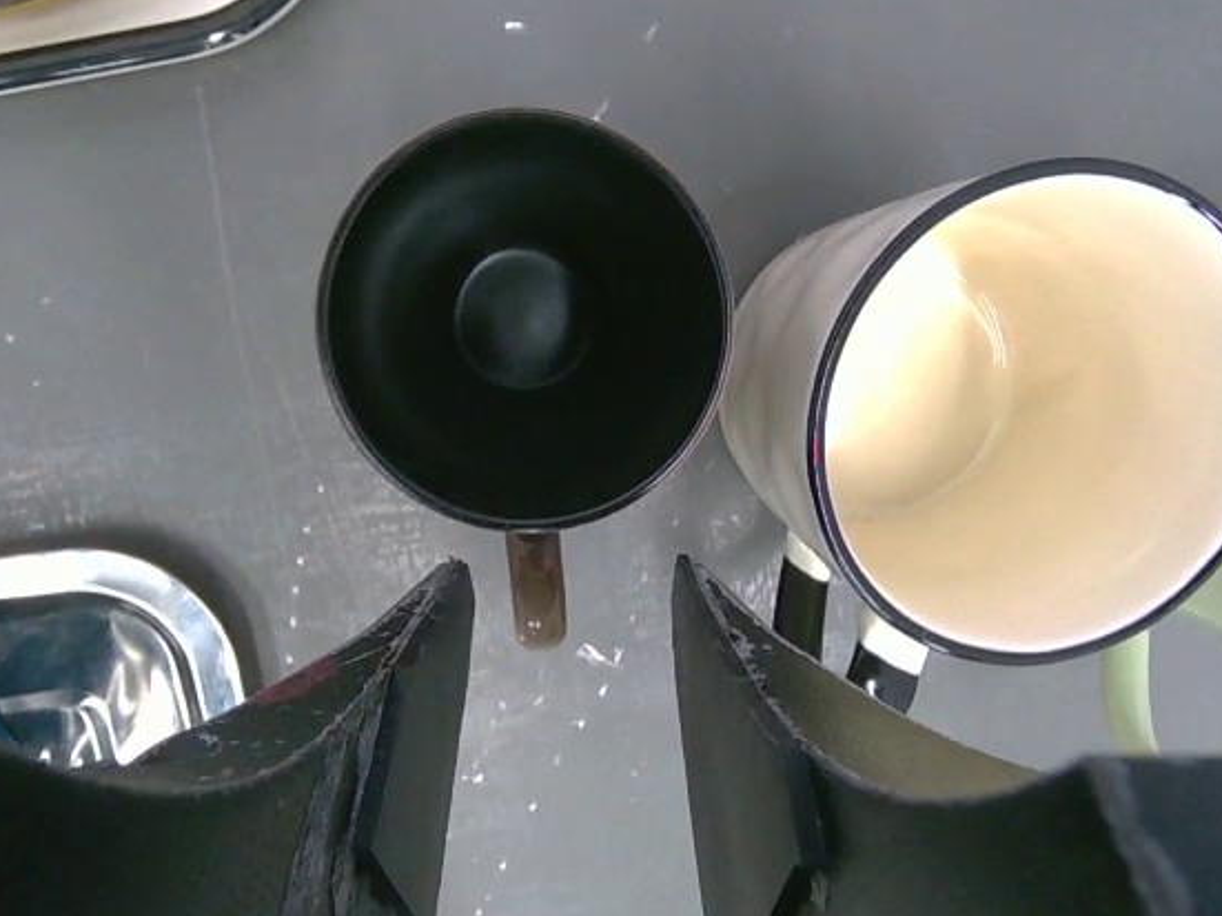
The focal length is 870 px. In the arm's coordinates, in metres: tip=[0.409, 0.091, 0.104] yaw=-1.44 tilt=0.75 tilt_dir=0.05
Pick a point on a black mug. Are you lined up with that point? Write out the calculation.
Black mug: at (526, 311)
Going straight down, the gripper lands at: (569, 568)
Offset right in the image ≈ -0.008 m
Offset up in the image ≈ 0.048 m
Image right, in the arm's axes = (cos(yaw), sin(yaw)) = (cos(-1.44), sin(-1.44)) = (0.130, -0.991)
Image up, in the arm's axes = (-sin(yaw), cos(yaw)) = (0.991, 0.130)
Move = offset right * image right + offset up * image up = -0.008 * (0.130, -0.991) + 0.048 * (0.991, 0.130) = (0.047, 0.014) m
Target = tip + move = (0.409, 0.091) + (0.047, 0.014) = (0.456, 0.105) m
Length of the move = sqrt(0.047^2 + 0.014^2) = 0.049 m
Lined up (within 0.02 m)? 0.049 >= 0.02, so no
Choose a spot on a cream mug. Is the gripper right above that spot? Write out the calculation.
Cream mug: at (994, 404)
Going straight down, the gripper lands at: (569, 568)
Offset right in the image ≈ 0.115 m
Offset up in the image ≈ 0.026 m
Image right, in the arm's axes = (cos(yaw), sin(yaw)) = (cos(-1.44), sin(-1.44)) = (0.130, -0.991)
Image up, in the arm's axes = (-sin(yaw), cos(yaw)) = (0.991, 0.130)
Move = offset right * image right + offset up * image up = 0.115 * (0.130, -0.991) + 0.026 * (0.991, 0.130) = (0.041, -0.111) m
Target = tip + move = (0.409, 0.091) + (0.041, -0.111) = (0.450, -0.020) m
Length of the move = sqrt(0.041^2 + (-0.111)^2) = 0.118 m
Lined up (within 0.02 m)? 0.118 >= 0.02, so no
